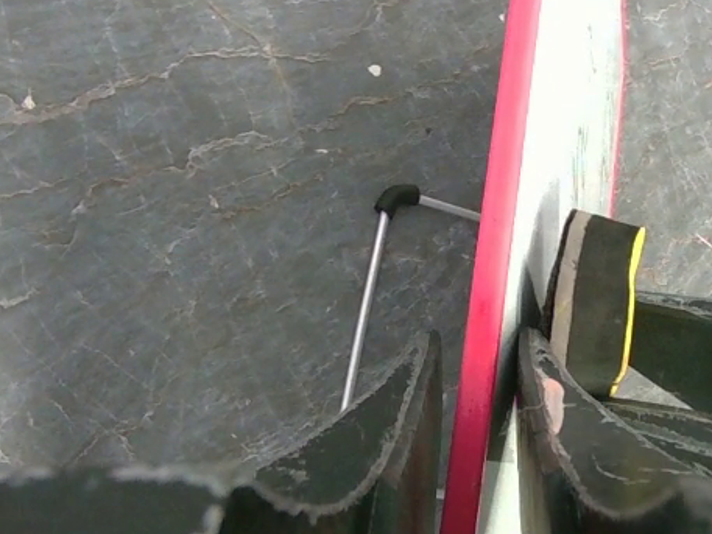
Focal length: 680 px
* **camera depth of point (460, 452):** 114 mm
* **point (112, 436) distance from lens:** 301 mm
* **camera distance difference point (181, 444) vs point (686, 366):** 145 mm
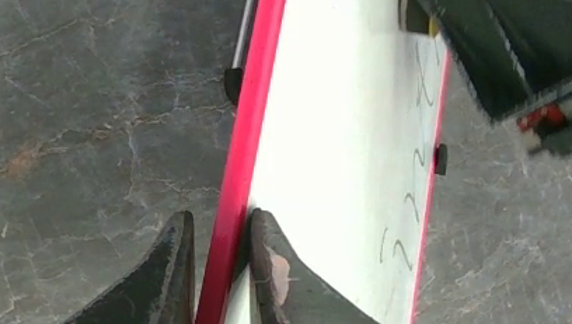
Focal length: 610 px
* **camera depth of point (412, 58):** 315 mm
* **point (215, 309) distance from lens:** 132 mm
* **camera distance difference point (555, 188) vs point (424, 128):** 161 mm
